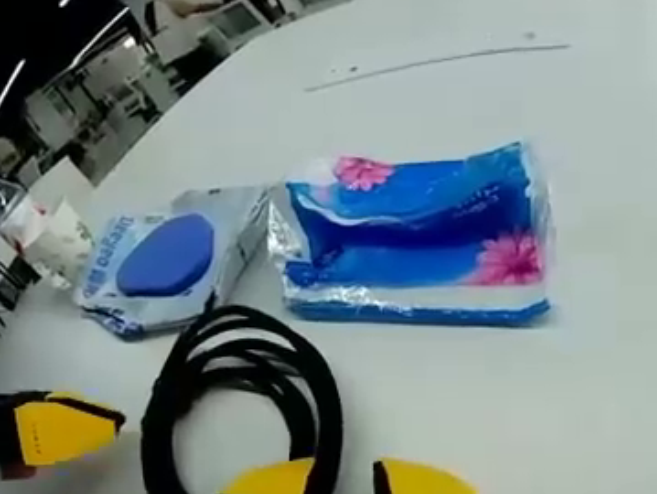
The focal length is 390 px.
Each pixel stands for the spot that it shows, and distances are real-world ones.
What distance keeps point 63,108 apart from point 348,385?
5478 mm

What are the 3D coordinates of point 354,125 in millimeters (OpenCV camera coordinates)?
(21, -103, 316)

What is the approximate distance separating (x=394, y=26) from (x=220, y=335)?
0.507m

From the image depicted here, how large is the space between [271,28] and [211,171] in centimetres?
275.3

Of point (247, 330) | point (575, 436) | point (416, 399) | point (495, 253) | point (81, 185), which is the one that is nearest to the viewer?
point (575, 436)

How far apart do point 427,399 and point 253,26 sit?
9.910 feet

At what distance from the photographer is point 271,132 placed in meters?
0.381

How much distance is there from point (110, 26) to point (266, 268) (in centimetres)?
539.2

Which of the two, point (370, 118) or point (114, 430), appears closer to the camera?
point (114, 430)

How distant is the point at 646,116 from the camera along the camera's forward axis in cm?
18.1

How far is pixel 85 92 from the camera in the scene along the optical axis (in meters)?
3.980

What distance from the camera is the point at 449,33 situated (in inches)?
15.69

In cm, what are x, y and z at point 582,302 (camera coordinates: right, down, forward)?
(10.3, 2.1, 13.1)

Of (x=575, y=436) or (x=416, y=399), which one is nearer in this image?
(x=575, y=436)

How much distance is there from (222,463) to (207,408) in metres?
0.033

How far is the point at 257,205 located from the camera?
25.8 cm

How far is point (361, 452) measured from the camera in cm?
13.1

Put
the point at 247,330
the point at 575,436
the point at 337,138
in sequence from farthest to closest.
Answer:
the point at 337,138 → the point at 247,330 → the point at 575,436

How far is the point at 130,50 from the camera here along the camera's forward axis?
12.590 feet

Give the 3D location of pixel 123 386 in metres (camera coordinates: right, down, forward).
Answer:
(-0.135, 0.089, 0.216)

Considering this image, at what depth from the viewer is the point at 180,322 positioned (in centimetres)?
22.3

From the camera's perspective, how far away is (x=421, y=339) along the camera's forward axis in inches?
6.09

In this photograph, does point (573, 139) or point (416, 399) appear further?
point (573, 139)
